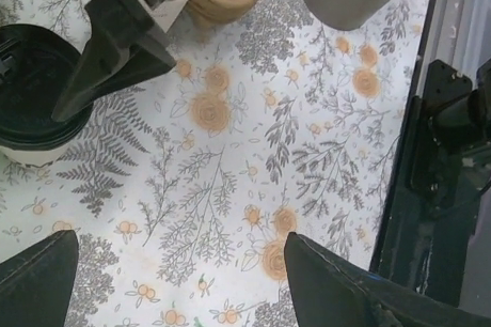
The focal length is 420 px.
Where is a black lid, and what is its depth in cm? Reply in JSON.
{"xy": [16, 69], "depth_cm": 28.1}
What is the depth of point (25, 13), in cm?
41.2
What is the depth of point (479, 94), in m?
0.460
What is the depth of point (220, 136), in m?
0.447
